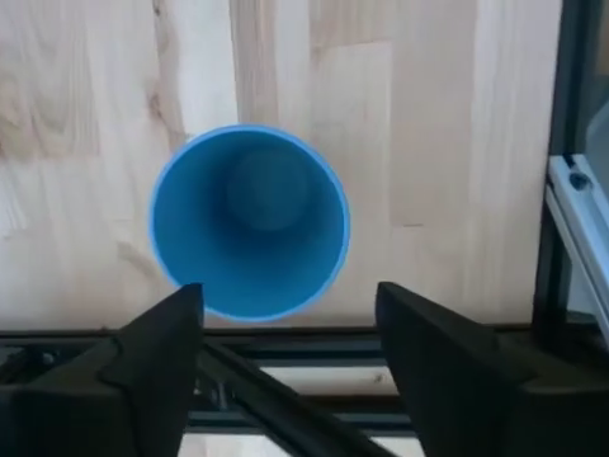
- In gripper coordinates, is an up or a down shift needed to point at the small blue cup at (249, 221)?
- In the gripper's own frame, the vertical direction toward the small blue cup at (249, 221) is down.
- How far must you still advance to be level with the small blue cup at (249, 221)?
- Along where the gripper points, the separation between its tips and the small blue cup at (249, 221) is 15.5 cm.
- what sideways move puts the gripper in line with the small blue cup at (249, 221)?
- I need to move sideways to line up with the small blue cup at (249, 221), and the move is 1.4 cm to the left.
